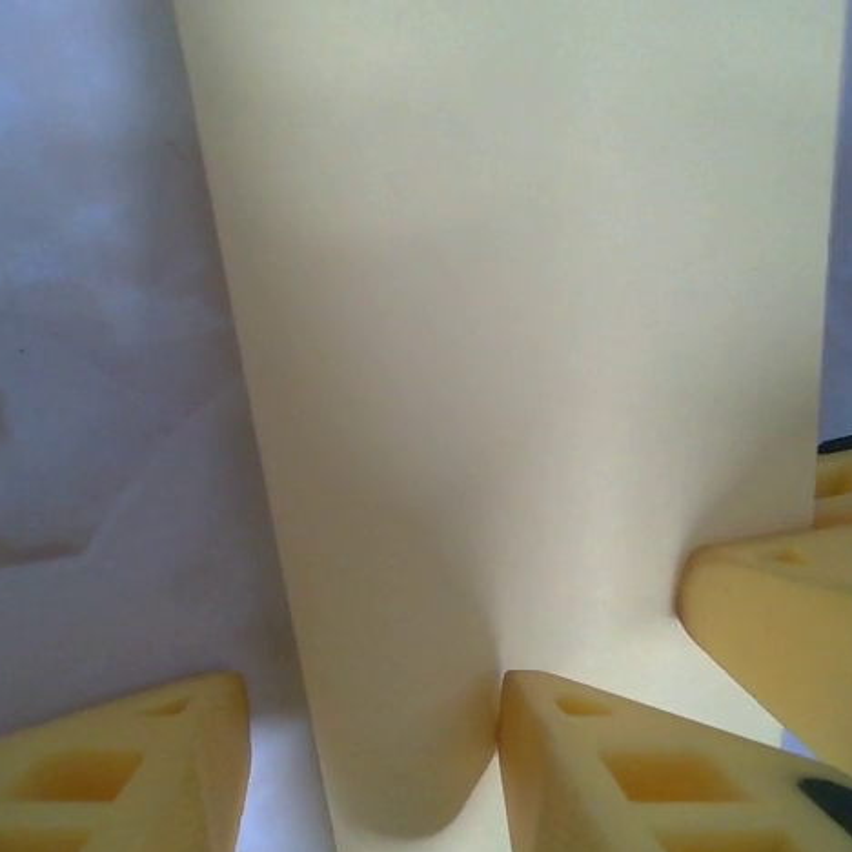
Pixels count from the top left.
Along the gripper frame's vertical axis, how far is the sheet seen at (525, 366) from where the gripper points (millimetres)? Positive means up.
+39

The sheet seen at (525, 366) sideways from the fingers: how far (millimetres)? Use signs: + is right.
+20

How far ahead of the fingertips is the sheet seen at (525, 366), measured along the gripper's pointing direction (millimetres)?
22

